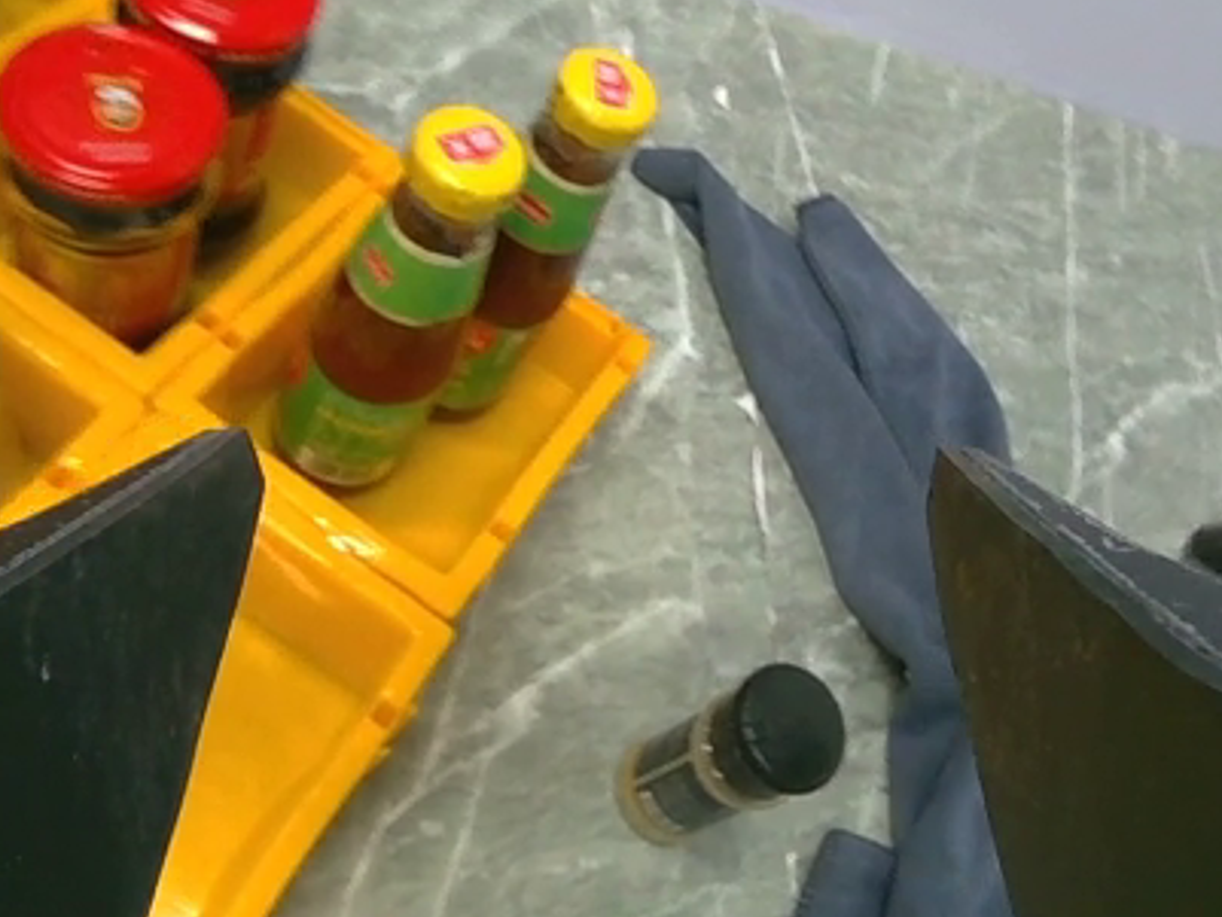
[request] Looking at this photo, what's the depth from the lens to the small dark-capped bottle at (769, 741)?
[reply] about 14.6 inches
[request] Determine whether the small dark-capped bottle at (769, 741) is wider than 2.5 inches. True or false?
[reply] false
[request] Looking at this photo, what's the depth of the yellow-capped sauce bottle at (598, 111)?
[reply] about 14.1 inches
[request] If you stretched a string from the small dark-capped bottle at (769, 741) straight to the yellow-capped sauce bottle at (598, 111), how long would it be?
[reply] about 7.9 inches
